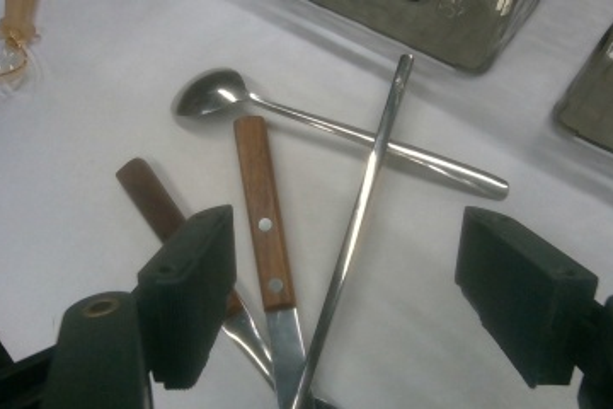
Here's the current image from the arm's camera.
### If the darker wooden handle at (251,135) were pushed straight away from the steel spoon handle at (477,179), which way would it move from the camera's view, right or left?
left

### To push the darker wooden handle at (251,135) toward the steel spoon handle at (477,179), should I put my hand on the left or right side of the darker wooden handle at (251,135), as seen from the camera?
left

